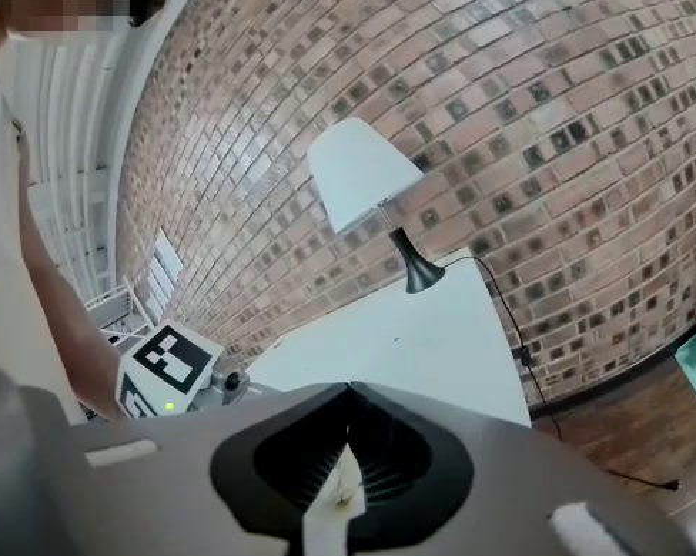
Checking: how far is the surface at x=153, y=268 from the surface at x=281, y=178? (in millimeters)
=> Around 1434 millimeters, point to point.
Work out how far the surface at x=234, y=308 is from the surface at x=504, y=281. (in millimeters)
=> 1096 millimeters
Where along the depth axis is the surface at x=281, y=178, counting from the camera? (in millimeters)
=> Approximately 617 millimeters.
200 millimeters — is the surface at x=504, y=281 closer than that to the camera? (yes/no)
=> No
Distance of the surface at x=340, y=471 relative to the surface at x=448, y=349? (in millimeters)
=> Looks like 173 millimeters.
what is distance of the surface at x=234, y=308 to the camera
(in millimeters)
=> Roughly 985 millimeters.
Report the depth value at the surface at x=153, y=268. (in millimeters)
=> Depth: 1281 millimeters.
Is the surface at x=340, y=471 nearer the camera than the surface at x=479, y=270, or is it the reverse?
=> The surface at x=340, y=471, by the look of it.
